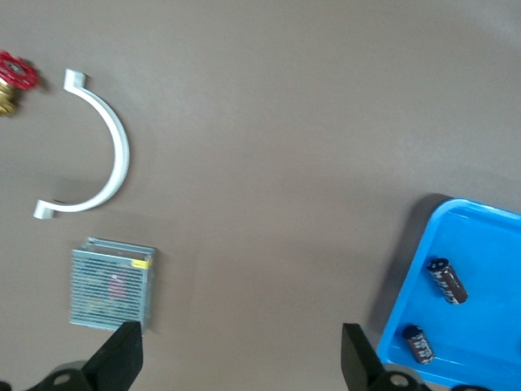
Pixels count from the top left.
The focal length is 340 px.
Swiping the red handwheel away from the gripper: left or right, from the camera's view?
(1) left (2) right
1
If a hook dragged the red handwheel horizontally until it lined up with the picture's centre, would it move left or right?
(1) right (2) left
1
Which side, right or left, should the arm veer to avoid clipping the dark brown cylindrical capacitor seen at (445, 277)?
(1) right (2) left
2
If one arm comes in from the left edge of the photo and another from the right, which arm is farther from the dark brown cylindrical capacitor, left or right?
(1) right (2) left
2
